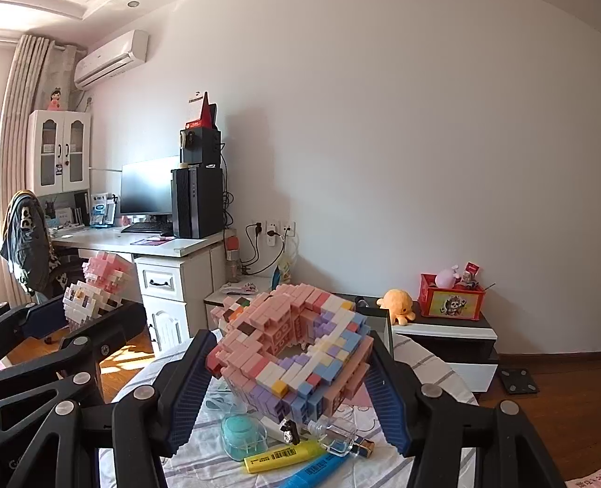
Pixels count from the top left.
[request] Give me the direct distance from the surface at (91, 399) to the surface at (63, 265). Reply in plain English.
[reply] From the surface at (91, 399) to the surface at (63, 265) it is 1.88m.
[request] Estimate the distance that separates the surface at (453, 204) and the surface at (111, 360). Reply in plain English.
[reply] Between the surface at (453, 204) and the surface at (111, 360), the distance is 2.19m.
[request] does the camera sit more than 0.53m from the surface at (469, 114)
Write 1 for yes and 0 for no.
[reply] 1
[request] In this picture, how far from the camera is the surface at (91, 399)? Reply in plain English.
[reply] The surface at (91, 399) sits 0.07m from the camera.
